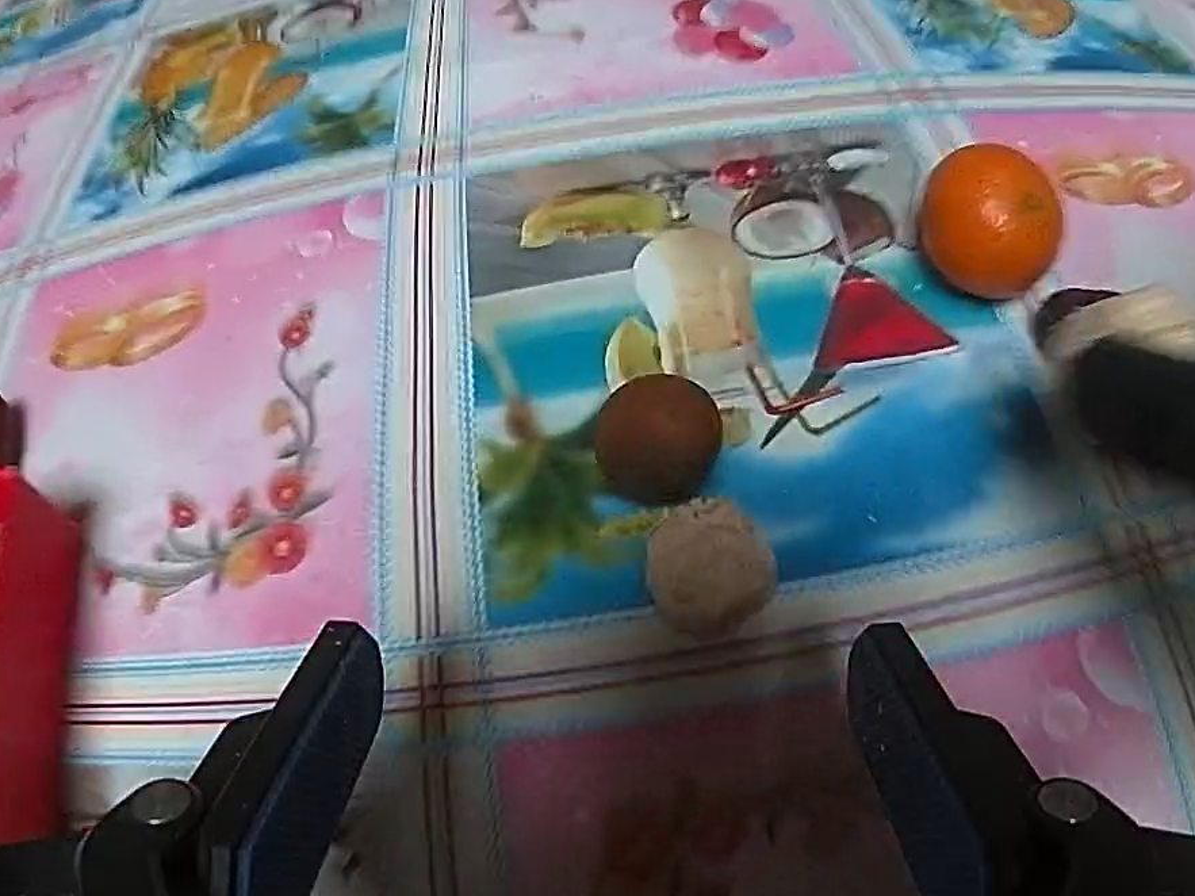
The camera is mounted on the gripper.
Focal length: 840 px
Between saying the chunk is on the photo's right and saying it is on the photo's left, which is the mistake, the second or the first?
The second
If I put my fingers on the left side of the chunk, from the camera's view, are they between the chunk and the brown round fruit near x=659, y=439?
Yes
